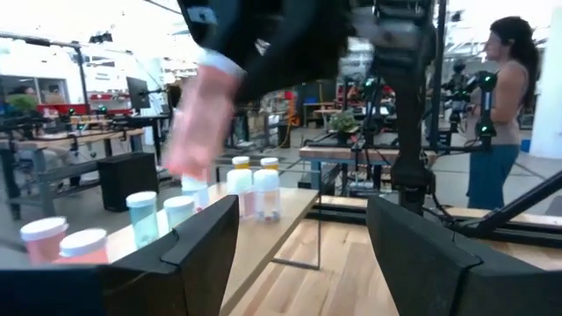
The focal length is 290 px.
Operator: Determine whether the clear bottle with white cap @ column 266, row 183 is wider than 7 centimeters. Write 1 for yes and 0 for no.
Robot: 0
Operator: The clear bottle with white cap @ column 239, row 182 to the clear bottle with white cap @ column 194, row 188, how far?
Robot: Around 6.9 centimeters, point to point.
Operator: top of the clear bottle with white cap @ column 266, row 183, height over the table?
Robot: Its top is 20.6 centimeters up.
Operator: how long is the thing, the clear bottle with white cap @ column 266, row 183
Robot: Looks like 6.6 centimeters.
